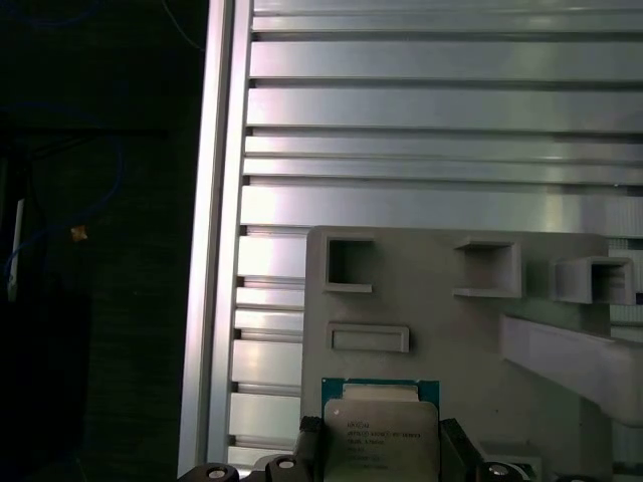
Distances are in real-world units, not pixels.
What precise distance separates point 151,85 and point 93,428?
101.9 centimetres

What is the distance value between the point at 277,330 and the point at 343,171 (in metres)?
0.13

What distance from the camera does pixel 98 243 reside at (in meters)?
1.17

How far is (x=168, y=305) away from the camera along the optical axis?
1145 mm

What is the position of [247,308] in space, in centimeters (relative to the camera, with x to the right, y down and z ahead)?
(-5.7, 4.8, 30.5)

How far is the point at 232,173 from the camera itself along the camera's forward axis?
310 millimetres

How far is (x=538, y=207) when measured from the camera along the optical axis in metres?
0.29

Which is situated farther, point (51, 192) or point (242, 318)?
point (51, 192)

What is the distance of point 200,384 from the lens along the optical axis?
0.30m

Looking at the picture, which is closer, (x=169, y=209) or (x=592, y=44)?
(x=592, y=44)

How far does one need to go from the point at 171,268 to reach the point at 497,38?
1.05 meters

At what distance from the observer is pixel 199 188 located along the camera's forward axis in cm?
31.1

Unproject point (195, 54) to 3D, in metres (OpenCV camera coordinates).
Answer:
(-0.385, -0.581, 1.197)

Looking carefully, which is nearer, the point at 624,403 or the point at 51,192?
the point at 624,403

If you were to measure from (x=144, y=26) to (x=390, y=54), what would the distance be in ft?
3.97

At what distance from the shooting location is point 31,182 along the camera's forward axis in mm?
1175

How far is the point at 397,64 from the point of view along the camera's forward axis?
307mm

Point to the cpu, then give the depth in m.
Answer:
(382,442), 0.122 m
